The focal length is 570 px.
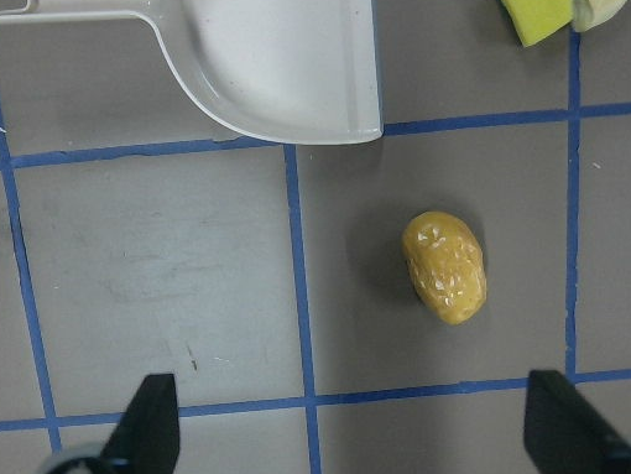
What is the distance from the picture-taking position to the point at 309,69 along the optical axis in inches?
18.41

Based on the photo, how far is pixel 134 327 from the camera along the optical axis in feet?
1.610

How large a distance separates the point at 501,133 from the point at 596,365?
22.3cm

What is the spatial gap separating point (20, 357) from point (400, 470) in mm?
350

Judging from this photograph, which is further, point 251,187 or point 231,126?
point 251,187

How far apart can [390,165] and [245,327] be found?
0.187 m

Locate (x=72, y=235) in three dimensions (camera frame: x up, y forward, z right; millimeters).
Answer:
(1, 483, -207)

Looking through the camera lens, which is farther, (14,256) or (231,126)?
(14,256)

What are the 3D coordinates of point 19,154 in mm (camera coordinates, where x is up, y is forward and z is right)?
(70, 477, -249)

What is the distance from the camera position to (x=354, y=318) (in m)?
0.498

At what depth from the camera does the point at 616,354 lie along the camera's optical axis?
1.669 feet

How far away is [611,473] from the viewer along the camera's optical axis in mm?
104

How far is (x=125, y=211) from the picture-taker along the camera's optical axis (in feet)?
1.586

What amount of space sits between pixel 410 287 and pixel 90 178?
0.944ft

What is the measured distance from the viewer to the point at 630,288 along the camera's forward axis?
506mm

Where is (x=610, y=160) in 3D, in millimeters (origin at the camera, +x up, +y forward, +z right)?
(66, 499, 253)

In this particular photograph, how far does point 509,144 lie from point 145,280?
0.332 metres

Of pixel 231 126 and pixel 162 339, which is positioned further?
pixel 162 339

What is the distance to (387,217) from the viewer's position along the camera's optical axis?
0.494m

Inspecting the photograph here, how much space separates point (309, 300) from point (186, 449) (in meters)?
0.173

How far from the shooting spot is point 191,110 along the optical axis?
1.575 ft
